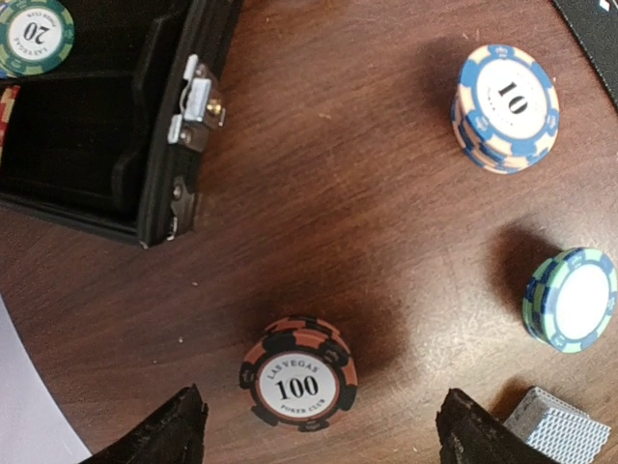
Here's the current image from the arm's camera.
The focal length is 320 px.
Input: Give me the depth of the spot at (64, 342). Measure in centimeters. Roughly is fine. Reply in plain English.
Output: Estimated at 13 centimetres.
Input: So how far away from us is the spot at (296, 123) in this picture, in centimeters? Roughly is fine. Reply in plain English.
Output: Around 11 centimetres.
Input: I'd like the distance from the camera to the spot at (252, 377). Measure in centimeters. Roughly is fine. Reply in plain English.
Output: The depth is 10 centimetres.
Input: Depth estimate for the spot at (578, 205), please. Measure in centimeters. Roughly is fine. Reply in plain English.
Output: The spot at (578, 205) sits about 11 centimetres away.
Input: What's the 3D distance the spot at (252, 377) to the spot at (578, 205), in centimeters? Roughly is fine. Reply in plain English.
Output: approx 15 centimetres
